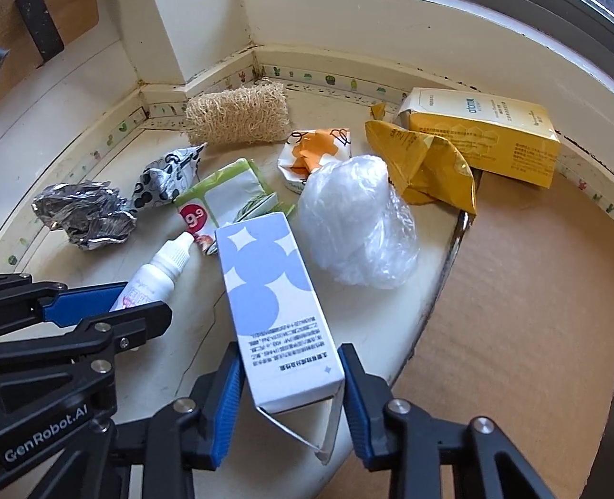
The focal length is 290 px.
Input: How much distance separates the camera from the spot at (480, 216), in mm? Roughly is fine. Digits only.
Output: 164
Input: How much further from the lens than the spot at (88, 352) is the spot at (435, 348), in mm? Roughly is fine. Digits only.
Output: 50
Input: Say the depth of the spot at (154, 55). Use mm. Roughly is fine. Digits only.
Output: 217
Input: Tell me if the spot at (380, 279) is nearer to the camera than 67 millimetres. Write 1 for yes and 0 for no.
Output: 0
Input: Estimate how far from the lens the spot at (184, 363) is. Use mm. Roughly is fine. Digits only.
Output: 140
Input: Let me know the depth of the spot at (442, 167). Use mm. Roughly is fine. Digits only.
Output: 151
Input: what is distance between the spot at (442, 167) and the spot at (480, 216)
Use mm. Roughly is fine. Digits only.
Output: 44
